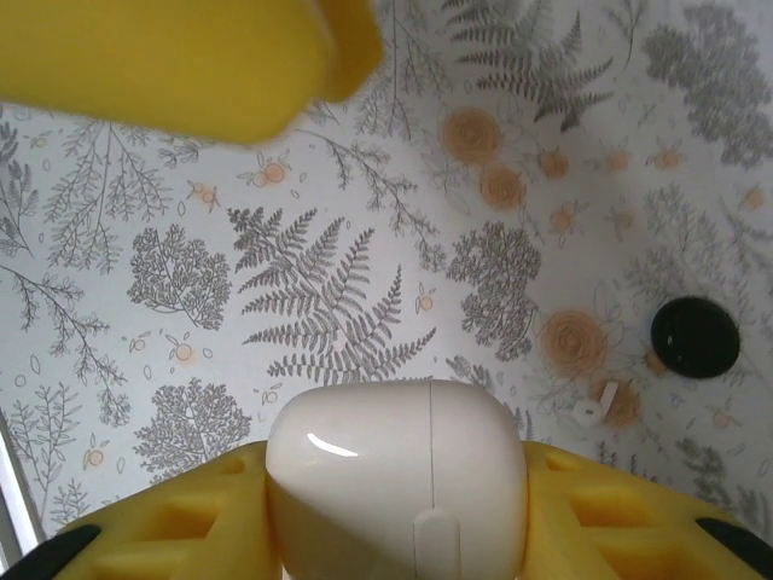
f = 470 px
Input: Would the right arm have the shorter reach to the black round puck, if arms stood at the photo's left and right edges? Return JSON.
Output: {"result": "yes"}
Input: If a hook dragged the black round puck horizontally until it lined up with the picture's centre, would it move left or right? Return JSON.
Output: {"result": "left"}
